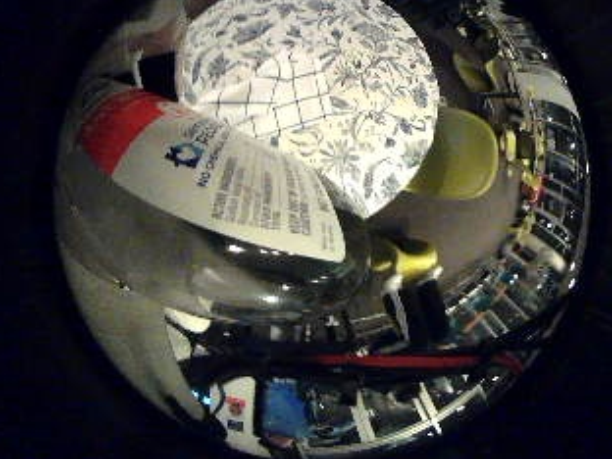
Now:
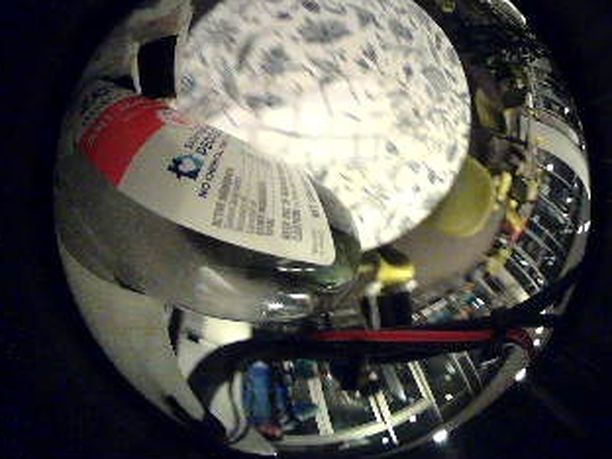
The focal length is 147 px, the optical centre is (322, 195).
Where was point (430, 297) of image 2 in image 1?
[464, 284]
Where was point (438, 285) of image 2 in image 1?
[469, 269]
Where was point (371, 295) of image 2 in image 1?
[393, 290]
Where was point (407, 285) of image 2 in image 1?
[432, 274]
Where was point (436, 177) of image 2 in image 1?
[410, 126]
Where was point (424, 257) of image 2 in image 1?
[447, 242]
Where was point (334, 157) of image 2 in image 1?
[280, 126]
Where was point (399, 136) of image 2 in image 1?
[344, 90]
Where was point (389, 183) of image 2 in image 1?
[350, 140]
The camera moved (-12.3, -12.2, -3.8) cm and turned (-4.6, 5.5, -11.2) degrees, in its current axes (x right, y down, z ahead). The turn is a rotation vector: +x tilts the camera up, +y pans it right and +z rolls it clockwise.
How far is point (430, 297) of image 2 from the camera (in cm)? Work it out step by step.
In image 1: (464, 284)
Lens distortion: too large to triangulate
Depth by eye ≈ 219.4 cm
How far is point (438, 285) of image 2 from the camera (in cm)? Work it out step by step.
In image 1: (469, 269)
Lens distortion: too large to triangulate
Depth by eye ≈ 222.1 cm
